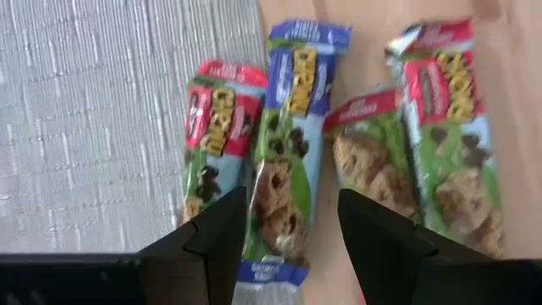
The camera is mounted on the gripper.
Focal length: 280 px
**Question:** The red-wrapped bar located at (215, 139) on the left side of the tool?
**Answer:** Yes

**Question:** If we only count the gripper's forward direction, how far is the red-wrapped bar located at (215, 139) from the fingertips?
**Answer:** 2.9 centimeters

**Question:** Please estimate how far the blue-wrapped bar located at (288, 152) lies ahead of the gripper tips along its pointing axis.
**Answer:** 2.4 centimeters

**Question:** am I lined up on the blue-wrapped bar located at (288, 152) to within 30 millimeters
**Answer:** Yes

